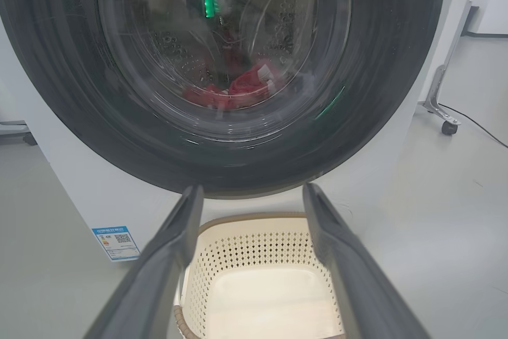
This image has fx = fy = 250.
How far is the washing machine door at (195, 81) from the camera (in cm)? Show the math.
Actual size ≈ 45.0 cm
Endpoints: (30, 81), (414, 81)
Size in the image = 414 - 30 = 384 px
Depth = focal length × actual size / size in the image = 250 × 45.0 / 384 = 29.3 cm
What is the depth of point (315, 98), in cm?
37.1
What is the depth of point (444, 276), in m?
0.529
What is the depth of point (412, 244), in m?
0.597
